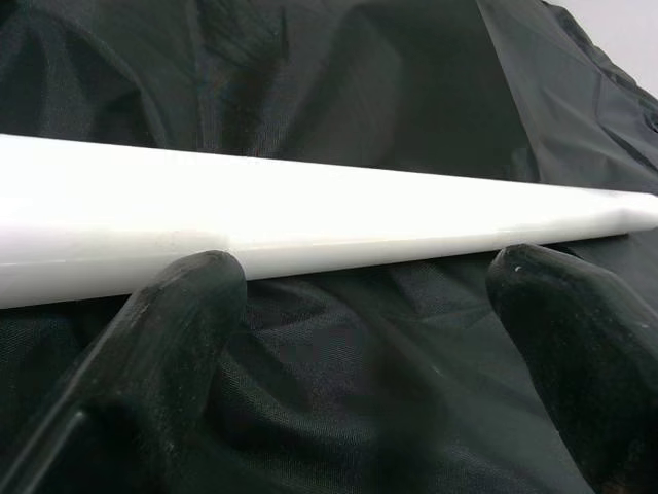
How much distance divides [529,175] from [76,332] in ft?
0.696

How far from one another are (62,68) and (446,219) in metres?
0.133

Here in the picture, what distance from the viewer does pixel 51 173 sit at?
0.290 feet

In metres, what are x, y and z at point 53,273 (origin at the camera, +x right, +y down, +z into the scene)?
(-0.059, 0.006, 0.088)

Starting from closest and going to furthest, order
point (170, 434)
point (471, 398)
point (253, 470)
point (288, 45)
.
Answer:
1. point (170, 434)
2. point (253, 470)
3. point (471, 398)
4. point (288, 45)

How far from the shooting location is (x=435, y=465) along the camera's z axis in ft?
0.363

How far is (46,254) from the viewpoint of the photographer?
0.086 meters

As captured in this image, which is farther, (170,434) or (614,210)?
(614,210)

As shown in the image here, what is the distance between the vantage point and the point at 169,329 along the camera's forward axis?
2.58 inches

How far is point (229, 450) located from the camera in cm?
9.8

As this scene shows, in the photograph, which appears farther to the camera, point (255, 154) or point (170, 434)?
point (255, 154)

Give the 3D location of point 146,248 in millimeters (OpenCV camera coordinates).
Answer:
(-43, 1, 96)

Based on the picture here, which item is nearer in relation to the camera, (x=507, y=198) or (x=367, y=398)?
(x=367, y=398)

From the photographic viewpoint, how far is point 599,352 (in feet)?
0.209

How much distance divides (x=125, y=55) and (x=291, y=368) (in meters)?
0.120

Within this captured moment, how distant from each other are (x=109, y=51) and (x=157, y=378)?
12.7cm

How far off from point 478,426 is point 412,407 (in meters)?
0.022

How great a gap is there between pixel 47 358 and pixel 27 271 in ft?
0.076

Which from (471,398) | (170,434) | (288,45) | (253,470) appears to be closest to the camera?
(170,434)

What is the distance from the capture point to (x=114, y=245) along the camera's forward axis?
92 mm

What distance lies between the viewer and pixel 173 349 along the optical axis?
6.5 centimetres

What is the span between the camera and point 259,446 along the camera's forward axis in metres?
0.100

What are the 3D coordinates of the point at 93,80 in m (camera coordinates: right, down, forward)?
(-0.077, -0.052, 0.133)
